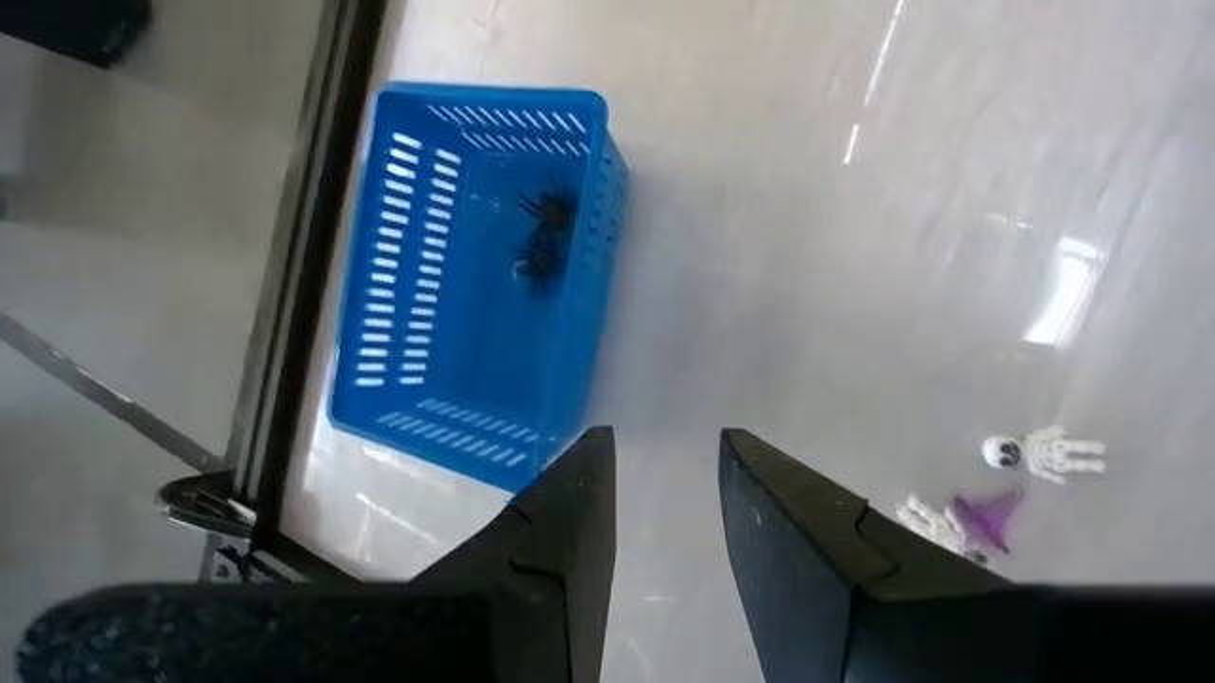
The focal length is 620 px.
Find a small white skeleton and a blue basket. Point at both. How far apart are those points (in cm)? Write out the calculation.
Small white skeleton: pixel (1045, 448), depth ≈ 21.4 cm
Blue basket: pixel (466, 348), depth ≈ 31.0 cm
Difference across the image ≈ 22.8 cm
Depth difference = 31.0 − 21.4 = 9.6 cm
Distance = √(difference across the image² + depth difference²) = √(22.8² + 9.6²) = 24.7 cm
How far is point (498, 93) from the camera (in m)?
0.239
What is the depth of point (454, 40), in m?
0.317
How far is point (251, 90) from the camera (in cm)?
166.0
